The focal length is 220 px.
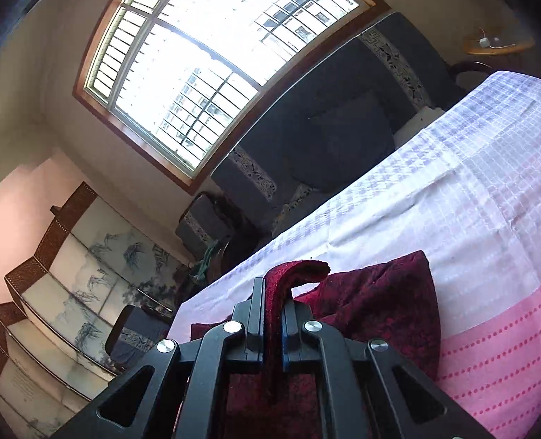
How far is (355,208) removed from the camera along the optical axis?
34.0 cm

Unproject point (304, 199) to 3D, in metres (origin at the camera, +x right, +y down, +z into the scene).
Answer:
(0.188, -0.114, 1.200)

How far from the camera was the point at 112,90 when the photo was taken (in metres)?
1.341

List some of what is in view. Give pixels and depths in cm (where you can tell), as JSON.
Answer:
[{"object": "small round wooden table", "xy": [496, 46]}, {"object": "painted folding screen", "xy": [67, 291]}, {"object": "garment", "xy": [376, 305], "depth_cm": 15.8}]

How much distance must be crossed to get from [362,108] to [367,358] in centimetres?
100.5

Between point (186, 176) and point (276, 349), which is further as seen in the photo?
point (186, 176)

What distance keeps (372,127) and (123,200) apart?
2.299 meters

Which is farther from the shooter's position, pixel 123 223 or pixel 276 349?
pixel 123 223

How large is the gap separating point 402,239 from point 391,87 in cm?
95.1

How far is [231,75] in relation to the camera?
51.26 inches

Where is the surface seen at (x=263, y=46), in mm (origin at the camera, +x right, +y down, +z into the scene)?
(-46, -1182, 1135)

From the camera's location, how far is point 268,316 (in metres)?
0.090

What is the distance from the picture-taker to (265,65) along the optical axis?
1213 millimetres

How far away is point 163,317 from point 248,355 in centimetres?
182.9

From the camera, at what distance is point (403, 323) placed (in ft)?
0.446

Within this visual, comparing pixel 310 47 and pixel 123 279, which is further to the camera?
pixel 123 279

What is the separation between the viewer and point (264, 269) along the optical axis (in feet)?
1.484

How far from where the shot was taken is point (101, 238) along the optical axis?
167.5cm
